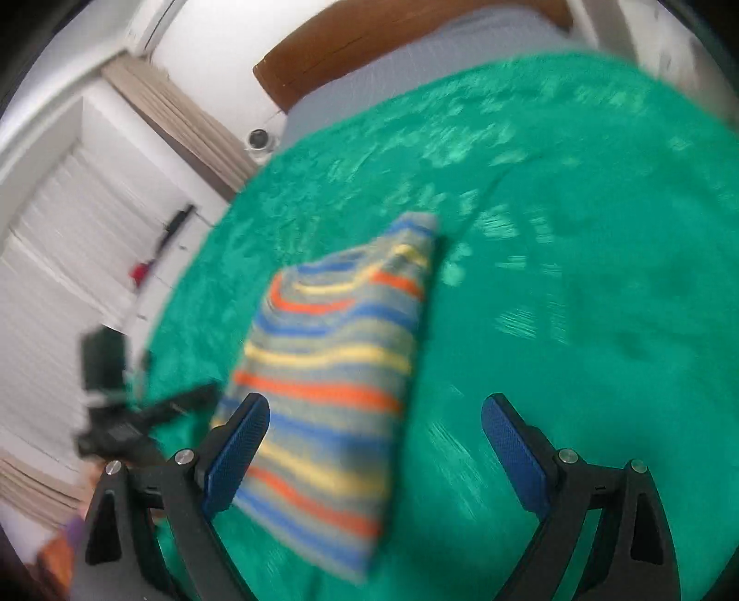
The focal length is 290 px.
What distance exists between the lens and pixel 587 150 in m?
0.19

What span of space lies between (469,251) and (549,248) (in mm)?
64

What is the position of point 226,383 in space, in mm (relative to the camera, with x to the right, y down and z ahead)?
(-177, 81, 302)

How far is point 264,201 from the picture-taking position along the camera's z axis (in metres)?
0.66

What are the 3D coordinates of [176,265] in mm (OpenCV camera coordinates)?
(-1472, -388, 1727)

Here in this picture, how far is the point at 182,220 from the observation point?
5.765 ft

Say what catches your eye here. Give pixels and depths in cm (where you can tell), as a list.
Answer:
- cloth (323, 370): 19.2 cm
- wooden headboard (393, 41)

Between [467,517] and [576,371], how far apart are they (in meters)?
0.10

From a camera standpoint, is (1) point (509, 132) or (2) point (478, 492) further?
(1) point (509, 132)

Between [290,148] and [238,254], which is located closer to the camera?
[238,254]

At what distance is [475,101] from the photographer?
1.217 ft

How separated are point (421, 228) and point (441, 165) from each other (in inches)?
5.99

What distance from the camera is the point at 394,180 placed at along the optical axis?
34.0 centimetres

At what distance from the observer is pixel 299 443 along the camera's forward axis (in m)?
0.17

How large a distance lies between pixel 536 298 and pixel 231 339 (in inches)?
14.17

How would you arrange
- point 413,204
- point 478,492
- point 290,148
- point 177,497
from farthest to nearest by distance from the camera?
point 290,148 > point 413,204 > point 478,492 > point 177,497

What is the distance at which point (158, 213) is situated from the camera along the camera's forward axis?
1.97 metres

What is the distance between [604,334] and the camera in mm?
123
